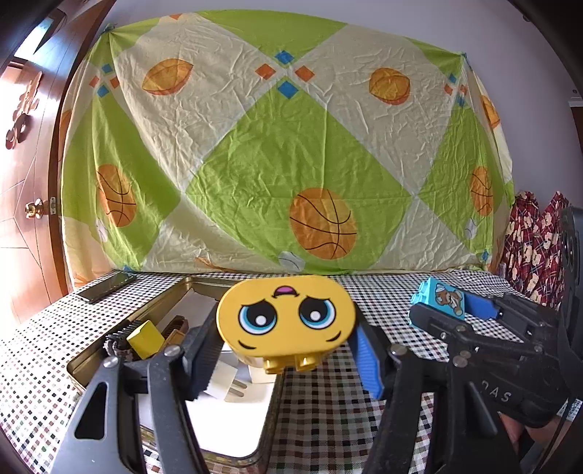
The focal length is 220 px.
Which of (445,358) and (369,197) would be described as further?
(369,197)

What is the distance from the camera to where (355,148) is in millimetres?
445

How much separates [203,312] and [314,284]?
0.285m

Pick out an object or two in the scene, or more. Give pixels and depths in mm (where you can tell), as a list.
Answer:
- wooden door (26, 204)
- white plug (226, 387): 170 mm
- yellow oval toy block (286, 321): 90 mm
- blue bear block (443, 297): 137 mm
- basketball-print sheet (292, 146): 435 mm
- small yellow block (146, 339): 183 mm

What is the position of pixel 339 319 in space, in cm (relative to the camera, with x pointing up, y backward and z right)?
(-3.1, -9.3, 2.4)

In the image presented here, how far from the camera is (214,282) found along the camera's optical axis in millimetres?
374

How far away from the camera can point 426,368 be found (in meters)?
0.064

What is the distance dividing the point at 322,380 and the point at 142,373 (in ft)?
0.658

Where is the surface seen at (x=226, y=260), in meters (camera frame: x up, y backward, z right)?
(-0.026, -0.514, -0.140)

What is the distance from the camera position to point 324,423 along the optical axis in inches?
5.97

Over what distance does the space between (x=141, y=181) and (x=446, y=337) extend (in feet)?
1.941

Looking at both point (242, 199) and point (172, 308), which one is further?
point (242, 199)

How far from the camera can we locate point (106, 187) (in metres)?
0.410

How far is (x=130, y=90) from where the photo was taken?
35.4 centimetres

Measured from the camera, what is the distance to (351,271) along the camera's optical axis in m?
0.527

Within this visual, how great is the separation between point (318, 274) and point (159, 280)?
0.386 meters

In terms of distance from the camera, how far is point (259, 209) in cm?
46.4

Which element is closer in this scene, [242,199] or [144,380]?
[144,380]
